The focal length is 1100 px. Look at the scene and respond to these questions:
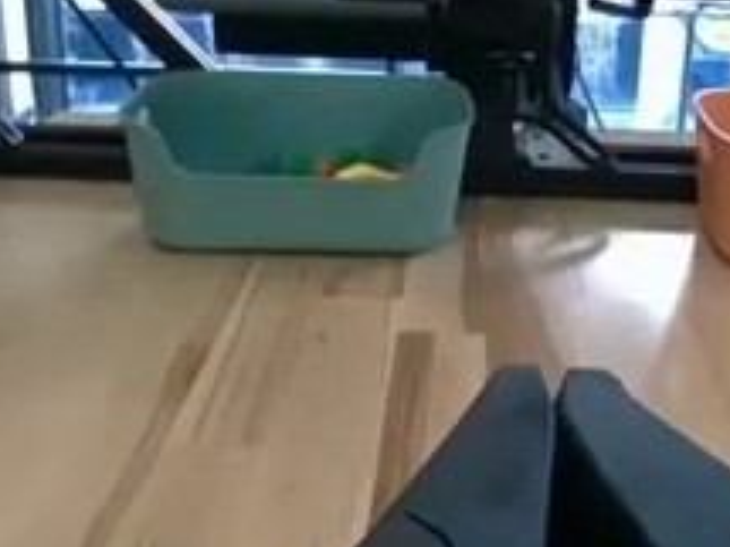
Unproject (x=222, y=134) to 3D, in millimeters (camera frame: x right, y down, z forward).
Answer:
(-92, -92, 733)

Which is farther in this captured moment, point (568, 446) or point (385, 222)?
point (385, 222)

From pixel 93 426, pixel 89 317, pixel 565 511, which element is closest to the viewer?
pixel 565 511

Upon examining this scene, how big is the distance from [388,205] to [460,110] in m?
0.107

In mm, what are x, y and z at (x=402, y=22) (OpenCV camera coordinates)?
(39, -250, 1091)

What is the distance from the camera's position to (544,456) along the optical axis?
8.4 cm

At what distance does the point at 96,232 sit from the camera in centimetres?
68.4

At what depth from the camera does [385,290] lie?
1.977ft

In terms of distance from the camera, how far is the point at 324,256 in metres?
0.651

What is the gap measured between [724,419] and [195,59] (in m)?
0.429

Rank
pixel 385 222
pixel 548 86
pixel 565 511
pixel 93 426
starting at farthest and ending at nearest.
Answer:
pixel 548 86
pixel 385 222
pixel 93 426
pixel 565 511

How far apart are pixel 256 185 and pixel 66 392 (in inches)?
6.94

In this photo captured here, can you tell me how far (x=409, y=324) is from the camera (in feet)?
1.855

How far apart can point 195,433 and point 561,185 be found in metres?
0.373

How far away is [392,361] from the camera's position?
0.525 metres

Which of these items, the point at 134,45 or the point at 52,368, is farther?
the point at 134,45

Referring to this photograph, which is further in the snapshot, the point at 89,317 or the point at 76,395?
the point at 89,317

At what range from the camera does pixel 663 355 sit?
0.532 meters

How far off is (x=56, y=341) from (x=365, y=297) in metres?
0.158

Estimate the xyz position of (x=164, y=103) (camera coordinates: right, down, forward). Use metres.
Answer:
(-0.125, -0.109, 0.712)

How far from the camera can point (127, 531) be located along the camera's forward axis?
1.328 ft

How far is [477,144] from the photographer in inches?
29.40

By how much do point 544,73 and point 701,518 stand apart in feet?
2.268
